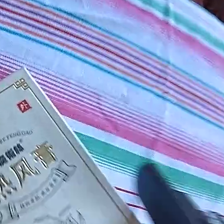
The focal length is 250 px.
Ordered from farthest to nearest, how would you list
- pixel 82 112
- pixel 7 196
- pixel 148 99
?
pixel 148 99 > pixel 82 112 > pixel 7 196

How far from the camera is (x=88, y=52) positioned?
0.169m

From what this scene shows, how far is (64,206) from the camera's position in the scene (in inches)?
3.63

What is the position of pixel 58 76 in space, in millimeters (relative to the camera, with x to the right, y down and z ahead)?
(-34, -22, 155)

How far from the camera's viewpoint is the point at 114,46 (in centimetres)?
17.9

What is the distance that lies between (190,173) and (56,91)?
0.118 metres

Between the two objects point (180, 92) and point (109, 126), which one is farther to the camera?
point (180, 92)

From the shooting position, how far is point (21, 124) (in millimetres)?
92

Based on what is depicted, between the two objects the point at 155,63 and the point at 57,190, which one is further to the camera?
the point at 155,63

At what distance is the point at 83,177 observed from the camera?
9.8 centimetres

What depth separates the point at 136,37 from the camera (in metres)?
0.190

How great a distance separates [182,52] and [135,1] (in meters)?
0.058

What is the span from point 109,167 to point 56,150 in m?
0.068

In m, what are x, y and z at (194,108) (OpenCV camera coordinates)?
(0.068, -0.002, 0.200)

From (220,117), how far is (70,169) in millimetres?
165

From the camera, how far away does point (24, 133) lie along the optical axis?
0.091 metres

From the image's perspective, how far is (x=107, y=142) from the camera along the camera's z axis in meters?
0.160

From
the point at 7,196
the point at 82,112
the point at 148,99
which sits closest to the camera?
the point at 7,196

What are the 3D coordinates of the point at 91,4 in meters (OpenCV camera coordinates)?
(-0.012, -0.081, 0.180)

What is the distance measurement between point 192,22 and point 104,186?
0.619 feet

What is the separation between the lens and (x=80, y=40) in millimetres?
168

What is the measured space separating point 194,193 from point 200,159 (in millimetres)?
27

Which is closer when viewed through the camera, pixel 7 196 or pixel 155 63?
pixel 7 196
